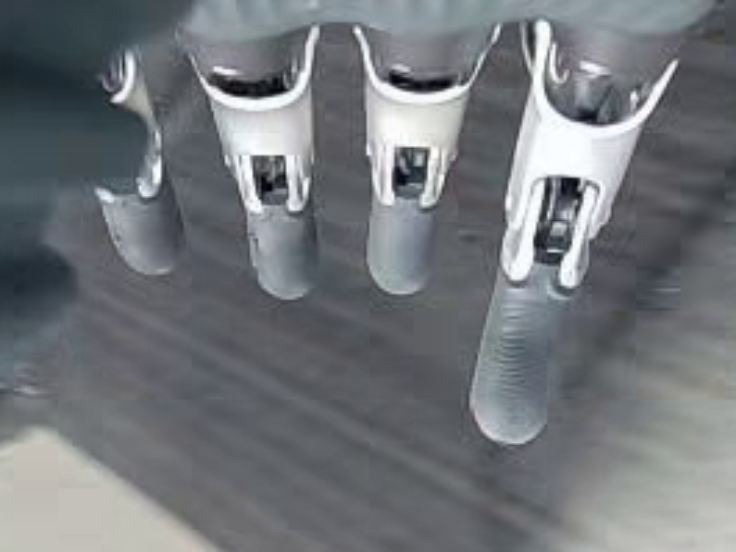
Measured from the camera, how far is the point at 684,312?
63.0cm

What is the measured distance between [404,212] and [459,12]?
0.09m

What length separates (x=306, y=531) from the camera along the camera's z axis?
868 mm

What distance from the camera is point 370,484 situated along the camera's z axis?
0.81 meters

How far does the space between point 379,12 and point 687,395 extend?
1.989ft

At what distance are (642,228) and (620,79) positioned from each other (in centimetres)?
53.0

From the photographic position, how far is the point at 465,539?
758 mm

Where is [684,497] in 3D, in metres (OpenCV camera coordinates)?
(0.235, 0.167, 0.646)

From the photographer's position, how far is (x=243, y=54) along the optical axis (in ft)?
0.42

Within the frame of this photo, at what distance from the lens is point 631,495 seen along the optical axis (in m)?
0.67

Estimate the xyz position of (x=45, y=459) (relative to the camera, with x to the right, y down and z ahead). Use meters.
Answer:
(-0.362, 0.207, 0.949)

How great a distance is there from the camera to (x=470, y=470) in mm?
746

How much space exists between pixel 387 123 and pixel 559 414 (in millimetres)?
586

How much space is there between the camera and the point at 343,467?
82.5 centimetres

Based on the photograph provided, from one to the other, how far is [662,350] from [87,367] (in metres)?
0.67

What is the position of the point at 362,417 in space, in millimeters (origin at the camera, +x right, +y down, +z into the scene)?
(-5, 134, 802)

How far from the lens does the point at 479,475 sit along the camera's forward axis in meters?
0.74
